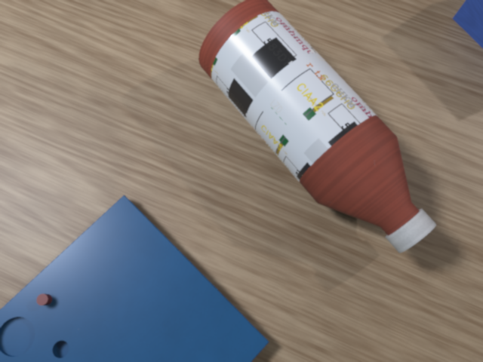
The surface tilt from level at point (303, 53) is 26°.
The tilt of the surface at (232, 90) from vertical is 18°.
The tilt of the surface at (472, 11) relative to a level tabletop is 90°.
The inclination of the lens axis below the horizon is 74°.
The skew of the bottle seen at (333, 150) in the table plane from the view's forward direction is 38°.
